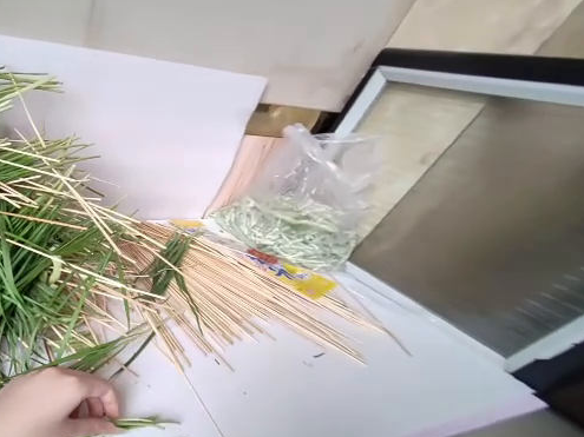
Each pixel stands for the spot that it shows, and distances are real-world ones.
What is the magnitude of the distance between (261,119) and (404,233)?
39.9cm

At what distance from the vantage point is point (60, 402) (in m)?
0.221

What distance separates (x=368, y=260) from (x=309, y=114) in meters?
0.432

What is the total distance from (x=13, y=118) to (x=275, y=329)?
0.538m

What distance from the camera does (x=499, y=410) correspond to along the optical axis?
0.574 meters

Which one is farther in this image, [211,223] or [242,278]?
[211,223]

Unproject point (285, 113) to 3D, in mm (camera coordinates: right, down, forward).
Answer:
(-22, -309, 961)

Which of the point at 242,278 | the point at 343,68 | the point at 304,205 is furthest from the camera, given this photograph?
the point at 343,68

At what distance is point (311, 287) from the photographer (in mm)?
691

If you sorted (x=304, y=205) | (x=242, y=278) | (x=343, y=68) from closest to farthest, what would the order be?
(x=242, y=278) → (x=304, y=205) → (x=343, y=68)

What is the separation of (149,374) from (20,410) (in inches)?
7.03

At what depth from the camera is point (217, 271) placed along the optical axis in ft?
2.042

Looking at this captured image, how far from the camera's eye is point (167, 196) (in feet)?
2.466

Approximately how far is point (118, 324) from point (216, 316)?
147 millimetres

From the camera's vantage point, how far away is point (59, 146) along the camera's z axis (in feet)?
1.411

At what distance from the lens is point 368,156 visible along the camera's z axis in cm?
79.6

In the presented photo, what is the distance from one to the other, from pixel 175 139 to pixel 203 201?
192 mm

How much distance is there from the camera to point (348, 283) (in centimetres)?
76.8

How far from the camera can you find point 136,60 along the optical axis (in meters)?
0.561

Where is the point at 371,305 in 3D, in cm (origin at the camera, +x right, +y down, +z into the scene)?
(11.7, 18.8, 71.9)

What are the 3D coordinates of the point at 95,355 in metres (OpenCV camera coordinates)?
(-0.183, 0.188, 0.338)
